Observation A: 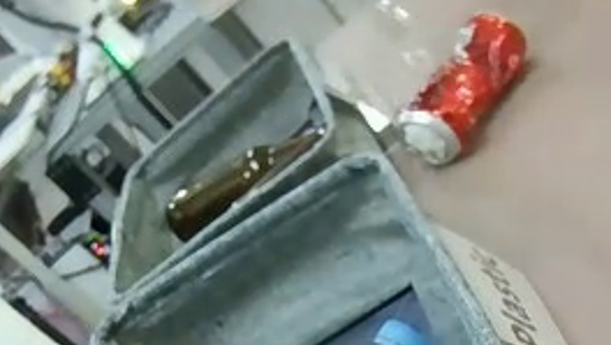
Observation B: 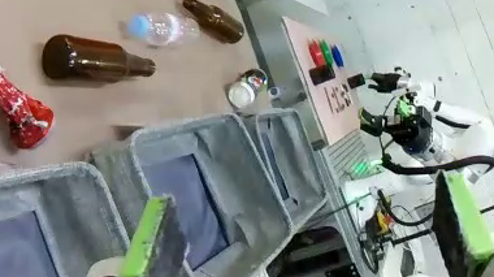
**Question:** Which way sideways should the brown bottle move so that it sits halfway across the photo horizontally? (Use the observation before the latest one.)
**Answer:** Right.

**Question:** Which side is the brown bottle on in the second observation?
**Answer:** Left.

